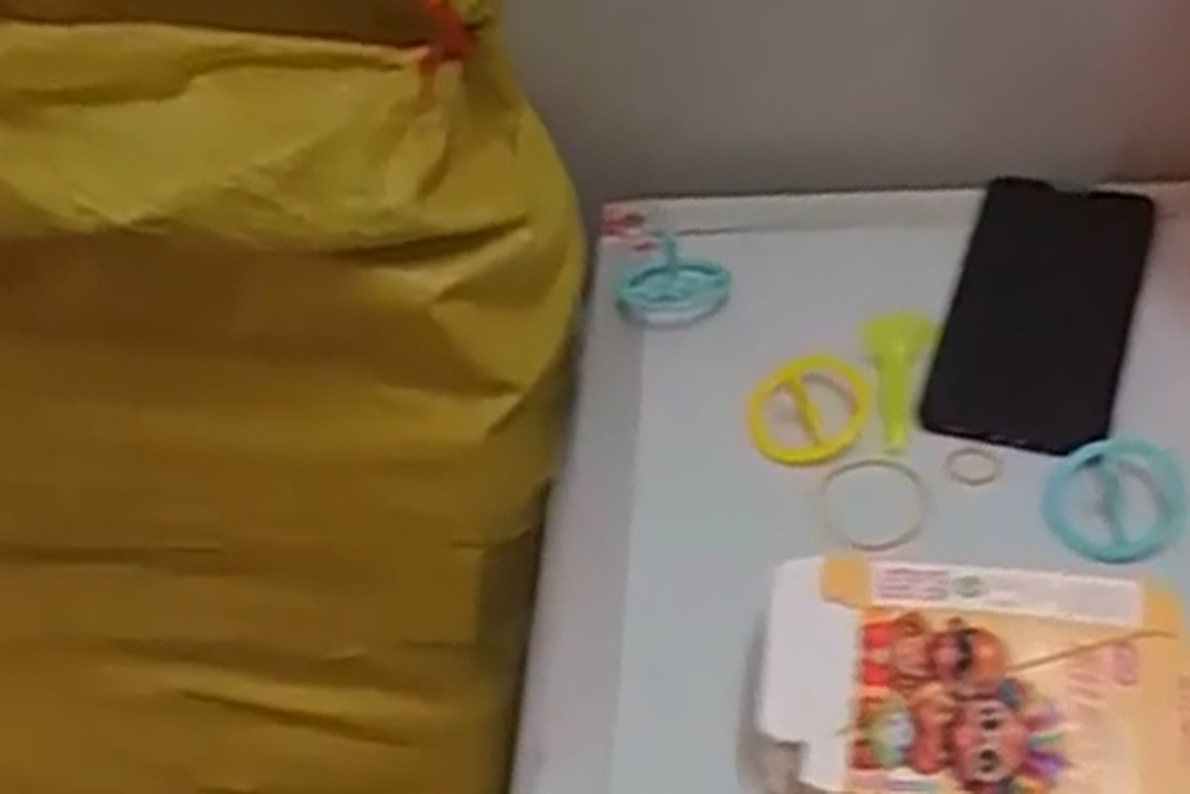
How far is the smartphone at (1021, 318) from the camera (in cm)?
61.2
